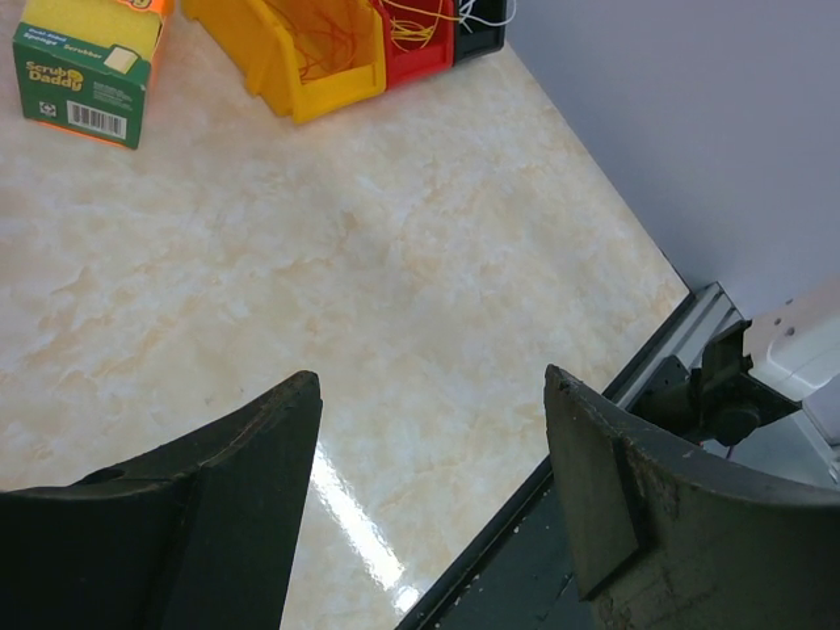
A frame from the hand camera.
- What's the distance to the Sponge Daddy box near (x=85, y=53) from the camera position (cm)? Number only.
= 32.2
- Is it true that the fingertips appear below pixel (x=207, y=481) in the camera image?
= no
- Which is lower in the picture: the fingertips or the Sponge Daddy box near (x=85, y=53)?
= the fingertips
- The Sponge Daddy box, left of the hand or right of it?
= left
